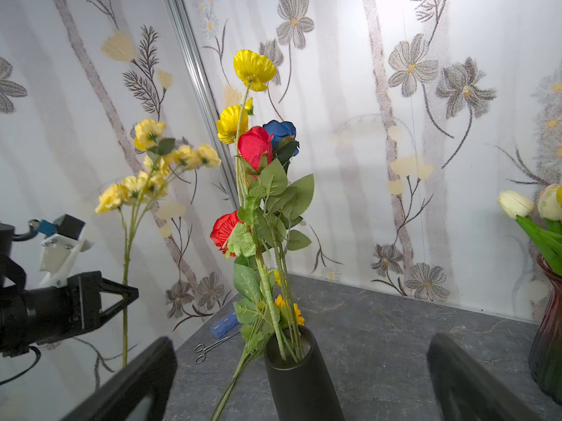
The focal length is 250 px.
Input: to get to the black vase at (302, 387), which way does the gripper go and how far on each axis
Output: 0.005 m right, 0.242 m down, 0.129 m forward
